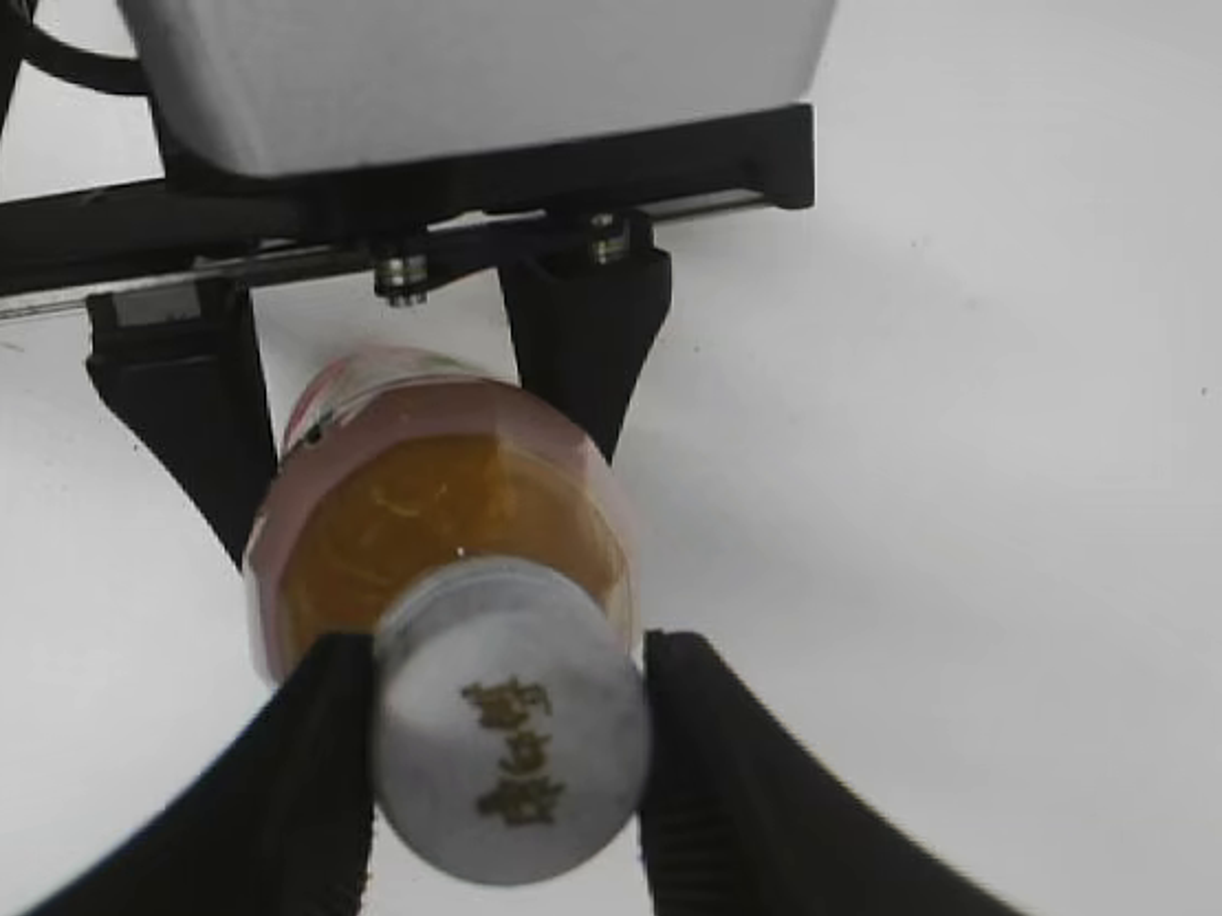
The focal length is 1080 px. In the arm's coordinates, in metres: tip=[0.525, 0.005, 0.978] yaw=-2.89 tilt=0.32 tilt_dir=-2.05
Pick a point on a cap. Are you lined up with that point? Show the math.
Cap: pixel (514, 751)
Where the gripper would land: (512, 715)
Error right in the picture: about -0.003 m
Error up in the picture: about 0.004 m
Picture right, in the arm's axes = (cos(yaw), sin(yaw)) = (cos(-2.89), sin(-2.89)) = (-0.969, -0.249)
Picture up, in the arm's axes = (-sin(yaw), cos(yaw)) = (0.249, -0.969)
Move = error right * picture right + error up * picture up = -0.003 * (-0.969, -0.249) + 0.004 * (0.249, -0.969) = (0.004, -0.003) m
New position = tip + move = (0.525, 0.005) + (0.004, -0.003) = (0.529, 0.002) m
Distance to move = sqrt(0.004^2 + (-0.003)^2) = 0.005 m
Lined up (within 0.02 m)? 0.005 < 0.02, so yes
